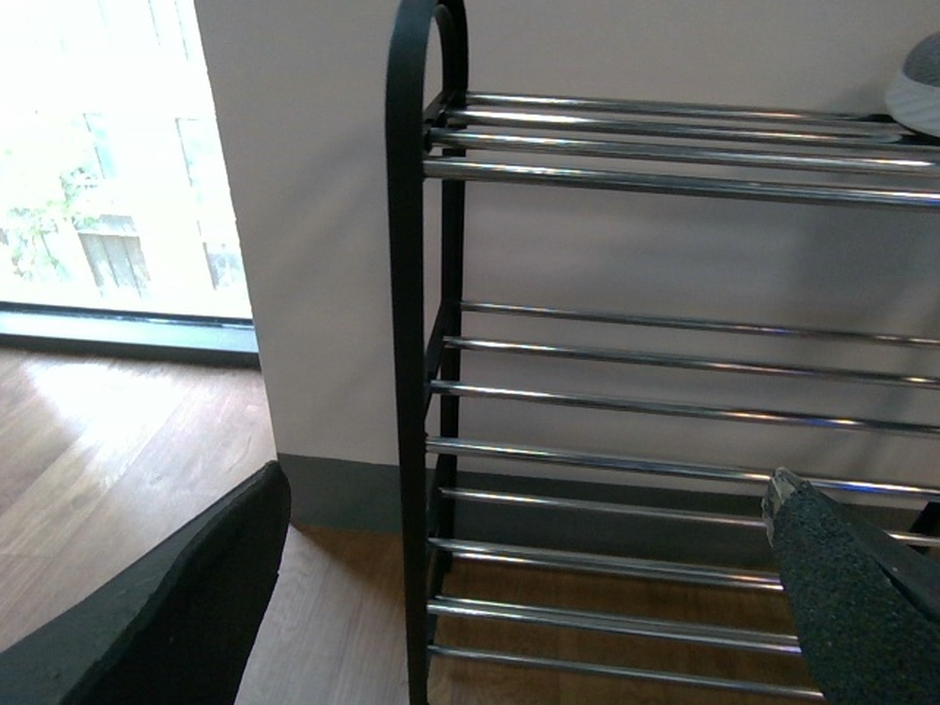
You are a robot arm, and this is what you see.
[INFO] L/R offset from the fingertips to the grey knit sneaker: Right: 241 mm
[INFO] the grey knit sneaker depth along approach from the jaw tips: 278 mm
[INFO] tool-frame up/down offset to the grey knit sneaker: Up: 35 mm
